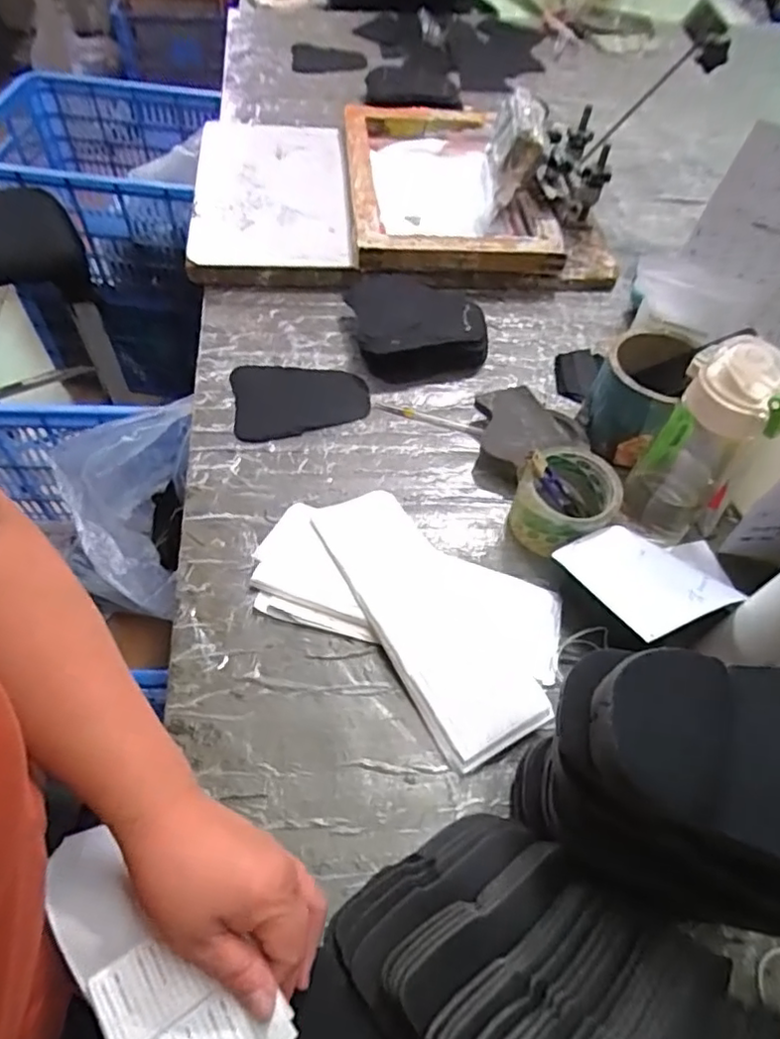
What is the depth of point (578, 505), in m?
0.573
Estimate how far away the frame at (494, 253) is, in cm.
88.4
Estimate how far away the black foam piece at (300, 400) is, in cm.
69.7
